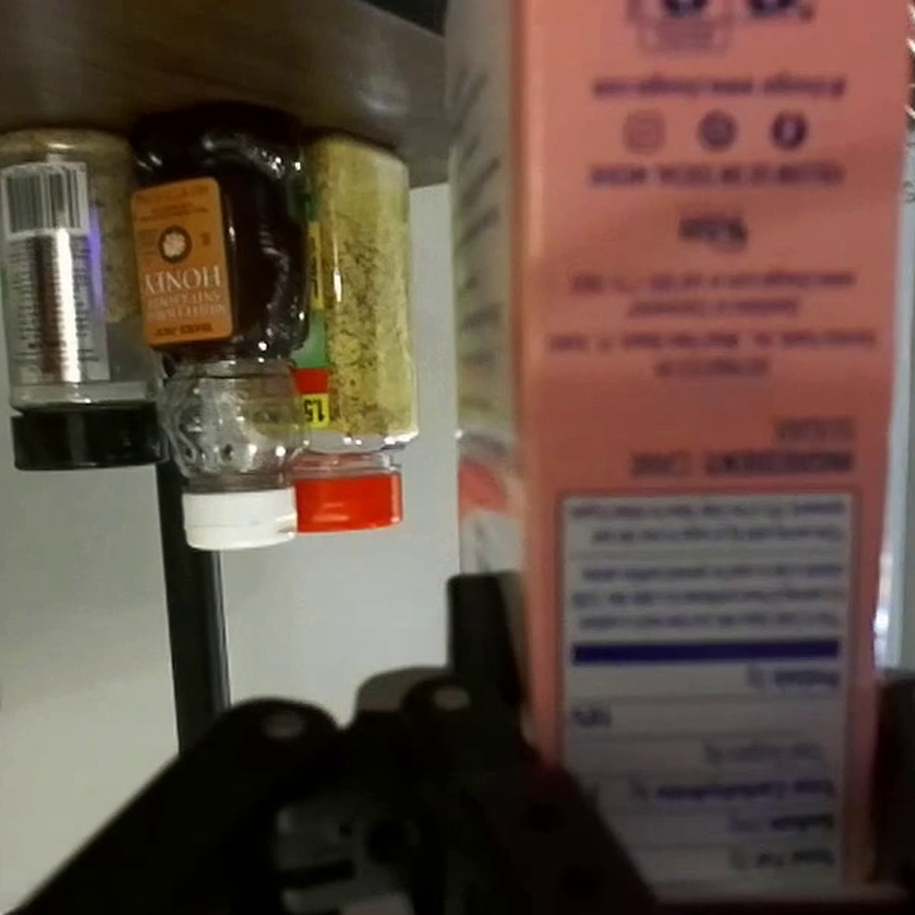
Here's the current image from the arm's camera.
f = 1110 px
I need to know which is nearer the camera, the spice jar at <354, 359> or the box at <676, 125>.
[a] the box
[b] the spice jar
a

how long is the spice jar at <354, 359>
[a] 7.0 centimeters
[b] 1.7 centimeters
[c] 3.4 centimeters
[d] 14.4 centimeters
d

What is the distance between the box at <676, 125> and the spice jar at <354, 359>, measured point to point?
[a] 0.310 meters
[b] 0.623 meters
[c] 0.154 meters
a

